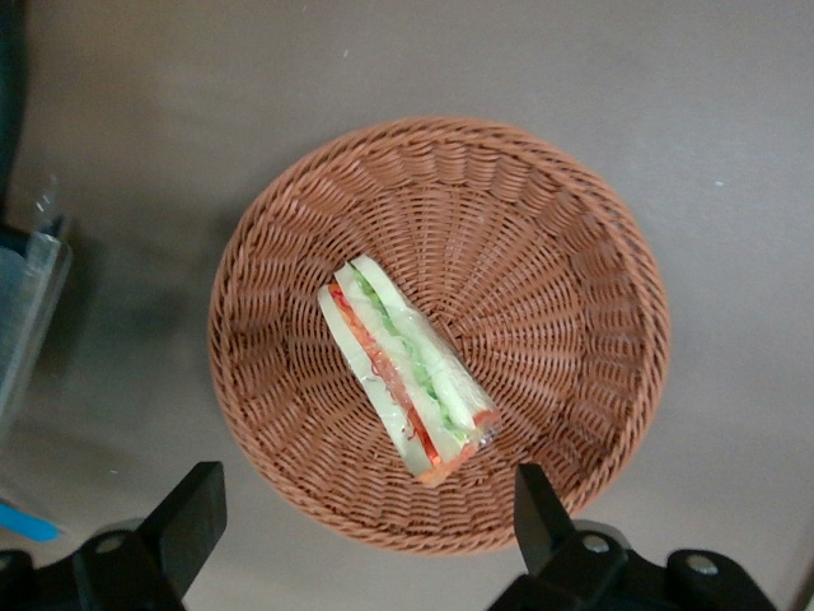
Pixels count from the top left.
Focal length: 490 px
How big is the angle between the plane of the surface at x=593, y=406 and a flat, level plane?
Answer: 59 degrees
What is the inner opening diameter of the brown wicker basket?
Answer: 27.4 cm
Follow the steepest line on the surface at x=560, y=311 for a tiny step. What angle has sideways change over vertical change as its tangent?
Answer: 83 degrees
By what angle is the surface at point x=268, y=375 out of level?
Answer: 60 degrees
